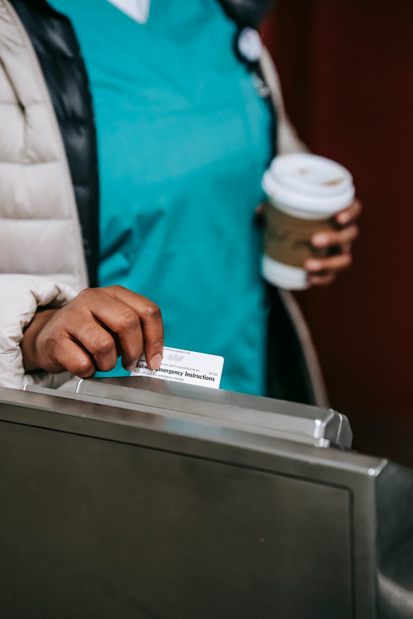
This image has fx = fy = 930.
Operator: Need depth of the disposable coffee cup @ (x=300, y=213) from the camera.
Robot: 100.7 centimeters
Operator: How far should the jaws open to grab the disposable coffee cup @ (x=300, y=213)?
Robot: 8.0 centimeters
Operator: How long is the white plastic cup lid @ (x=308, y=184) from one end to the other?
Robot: 10.0 centimeters
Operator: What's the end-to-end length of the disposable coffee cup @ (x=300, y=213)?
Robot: 15.0 centimeters
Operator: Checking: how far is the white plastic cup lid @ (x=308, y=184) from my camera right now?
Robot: 100.5 centimeters
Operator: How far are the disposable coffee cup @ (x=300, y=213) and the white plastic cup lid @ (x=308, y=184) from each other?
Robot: 3.3 centimeters
